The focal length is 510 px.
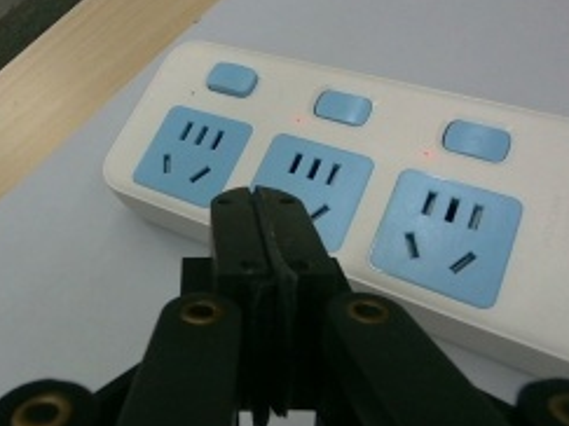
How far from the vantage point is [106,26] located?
281mm

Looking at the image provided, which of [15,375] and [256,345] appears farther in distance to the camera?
[15,375]

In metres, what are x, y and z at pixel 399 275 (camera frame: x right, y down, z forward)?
(0.031, 0.017, 0.149)

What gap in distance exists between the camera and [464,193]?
15.6 centimetres

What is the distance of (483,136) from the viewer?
0.162m

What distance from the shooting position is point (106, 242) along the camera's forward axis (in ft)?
0.656

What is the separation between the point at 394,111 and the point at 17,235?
161mm

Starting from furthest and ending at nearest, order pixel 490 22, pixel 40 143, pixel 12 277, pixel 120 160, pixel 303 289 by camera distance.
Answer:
pixel 40 143 → pixel 490 22 → pixel 12 277 → pixel 120 160 → pixel 303 289

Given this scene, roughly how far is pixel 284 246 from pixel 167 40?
8.52 inches

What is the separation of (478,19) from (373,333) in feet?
0.625

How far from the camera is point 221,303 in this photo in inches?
2.93

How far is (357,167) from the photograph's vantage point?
16.4 centimetres

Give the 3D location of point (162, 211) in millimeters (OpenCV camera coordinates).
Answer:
(-42, 0, 173)

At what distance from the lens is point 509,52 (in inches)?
8.35

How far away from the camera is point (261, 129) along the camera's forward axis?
0.174 m

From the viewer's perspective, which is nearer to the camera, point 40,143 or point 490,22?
point 490,22

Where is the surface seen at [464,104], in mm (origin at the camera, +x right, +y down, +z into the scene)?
(56, -34, 168)

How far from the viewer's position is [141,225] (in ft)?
0.658

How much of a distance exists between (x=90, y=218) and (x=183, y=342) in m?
0.157

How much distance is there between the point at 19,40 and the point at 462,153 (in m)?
1.412

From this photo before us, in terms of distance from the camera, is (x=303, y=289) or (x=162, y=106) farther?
(x=162, y=106)

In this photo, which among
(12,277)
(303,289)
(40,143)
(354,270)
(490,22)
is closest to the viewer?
(303,289)

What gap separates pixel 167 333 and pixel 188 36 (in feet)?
0.658
